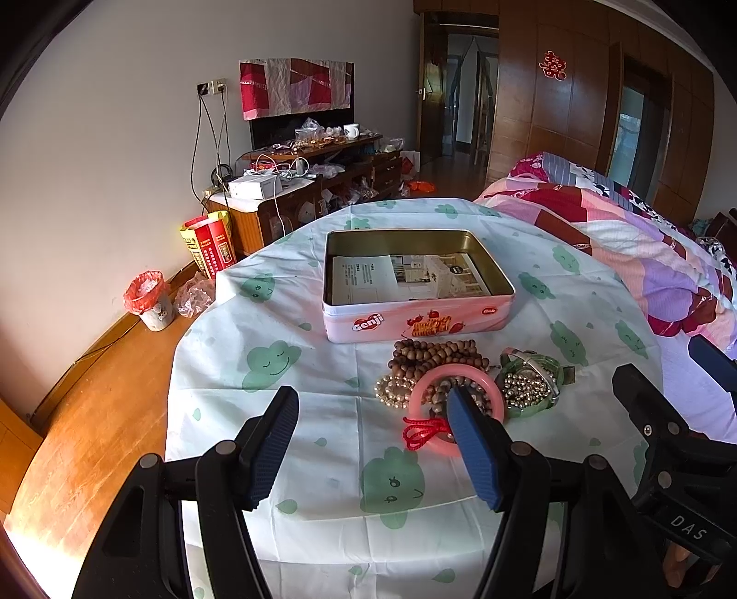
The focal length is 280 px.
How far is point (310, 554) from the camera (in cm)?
12.7
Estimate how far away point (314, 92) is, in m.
1.294
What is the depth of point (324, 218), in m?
0.468
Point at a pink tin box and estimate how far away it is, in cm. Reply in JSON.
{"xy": [392, 275], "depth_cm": 35.5}
